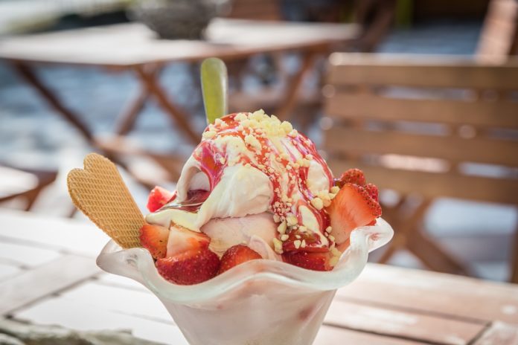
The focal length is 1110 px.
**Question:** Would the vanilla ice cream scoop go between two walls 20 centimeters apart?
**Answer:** yes

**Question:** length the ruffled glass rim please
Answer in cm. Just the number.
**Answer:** 10.5

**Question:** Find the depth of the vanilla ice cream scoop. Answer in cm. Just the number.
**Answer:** 43.3

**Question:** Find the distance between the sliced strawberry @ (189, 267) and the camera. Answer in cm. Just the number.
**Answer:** 41.3

